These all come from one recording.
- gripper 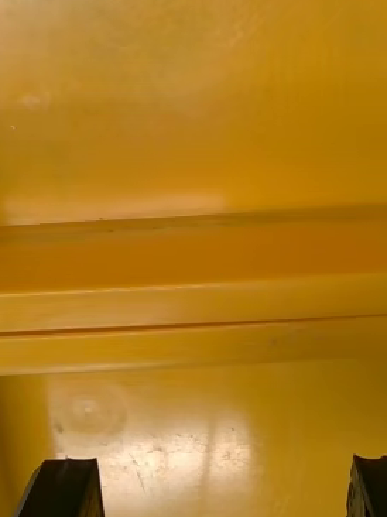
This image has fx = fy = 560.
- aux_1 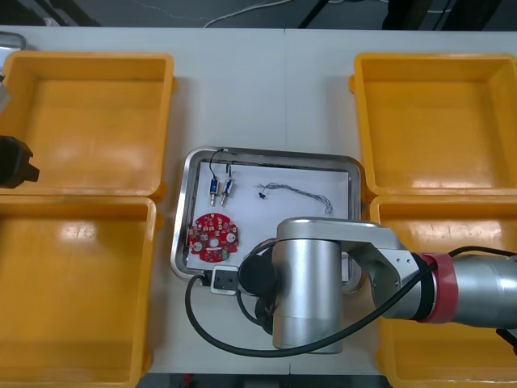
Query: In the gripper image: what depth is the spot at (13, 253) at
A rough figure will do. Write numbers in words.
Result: twenty-three centimetres
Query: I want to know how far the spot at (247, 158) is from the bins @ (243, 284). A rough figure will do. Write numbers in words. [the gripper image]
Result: seven centimetres
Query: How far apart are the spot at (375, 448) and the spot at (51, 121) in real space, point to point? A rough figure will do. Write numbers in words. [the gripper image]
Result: twenty-two centimetres
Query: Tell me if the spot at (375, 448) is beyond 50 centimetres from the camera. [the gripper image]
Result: no
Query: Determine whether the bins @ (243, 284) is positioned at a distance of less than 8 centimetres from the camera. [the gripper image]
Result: no
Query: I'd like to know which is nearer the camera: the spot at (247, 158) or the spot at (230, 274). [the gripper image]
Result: the spot at (230, 274)
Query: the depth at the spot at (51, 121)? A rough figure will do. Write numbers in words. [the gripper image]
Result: twenty-four centimetres
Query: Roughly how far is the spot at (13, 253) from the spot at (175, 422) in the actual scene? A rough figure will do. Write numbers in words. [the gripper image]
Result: twelve centimetres
